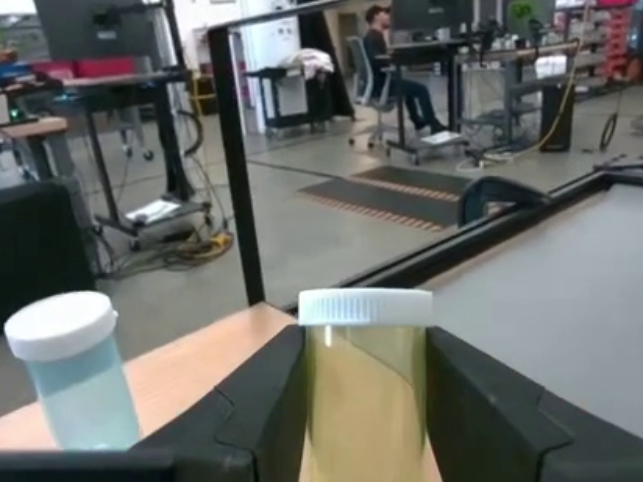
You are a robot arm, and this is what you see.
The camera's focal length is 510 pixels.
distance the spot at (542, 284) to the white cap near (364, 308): 1.0 ft
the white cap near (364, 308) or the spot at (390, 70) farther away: the spot at (390, 70)
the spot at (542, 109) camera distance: 12.4 ft
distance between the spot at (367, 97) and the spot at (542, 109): 4.4 ft
